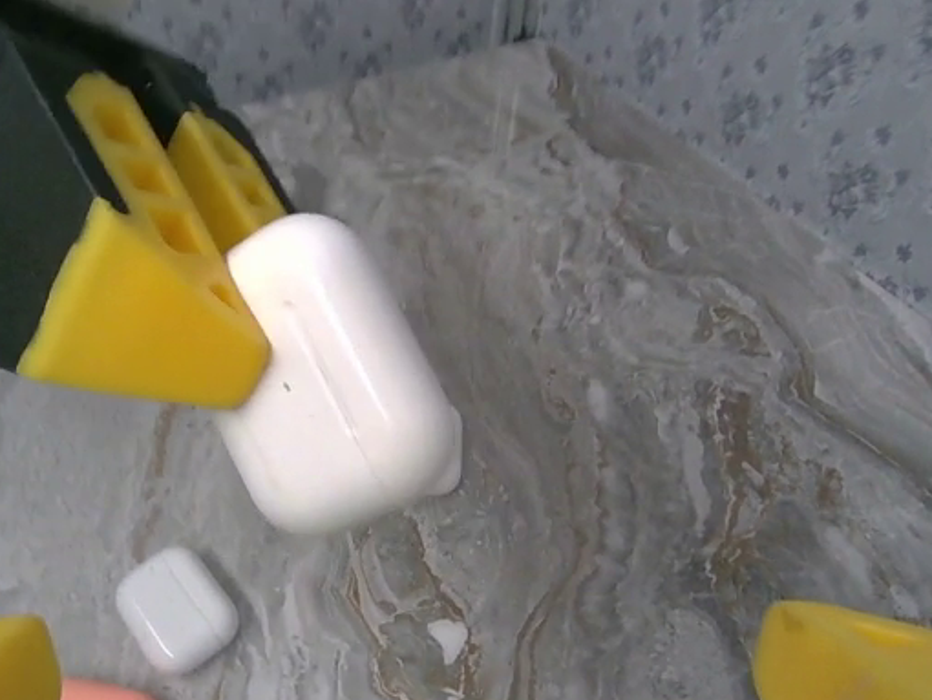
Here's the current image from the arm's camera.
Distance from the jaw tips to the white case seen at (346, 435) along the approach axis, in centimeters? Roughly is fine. 4 centimeters along the approach axis.
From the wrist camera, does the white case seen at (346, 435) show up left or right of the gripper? Left, no doubt.
